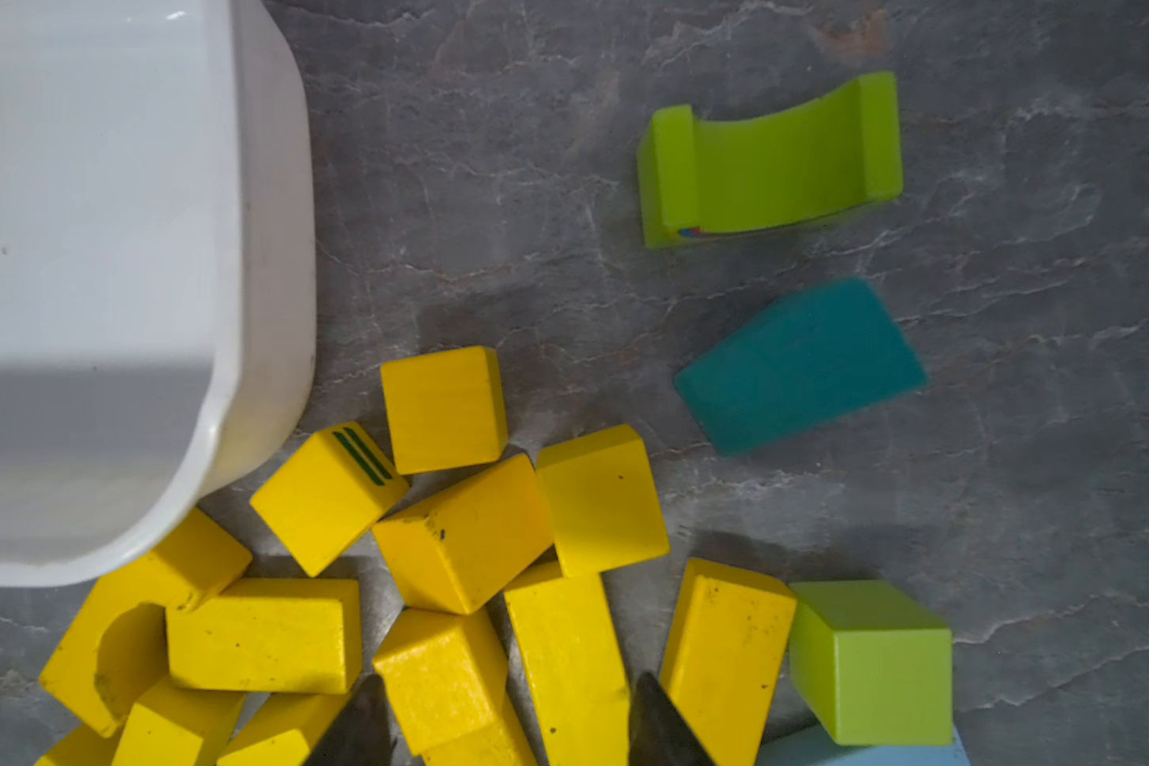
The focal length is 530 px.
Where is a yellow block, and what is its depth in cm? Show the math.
Pixel: (333, 487)
Opposite edges: (292, 455), (364, 533)
Span in pixels = √((364 − 292)² + (533 − 455)²) = 106 px
True span ≈ 2.9 cm
Depth = focal length × true span / span in pixels = 530 × 2.9 / 106 = 14.5 cm
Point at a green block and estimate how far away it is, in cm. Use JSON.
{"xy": [870, 645], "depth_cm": 13.9}
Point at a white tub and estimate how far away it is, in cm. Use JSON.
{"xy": [28, 323], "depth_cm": 18.3}
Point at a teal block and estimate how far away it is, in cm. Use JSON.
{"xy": [817, 359], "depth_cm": 13.6}
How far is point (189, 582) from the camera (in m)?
0.157
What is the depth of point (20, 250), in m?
0.180
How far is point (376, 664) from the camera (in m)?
0.153
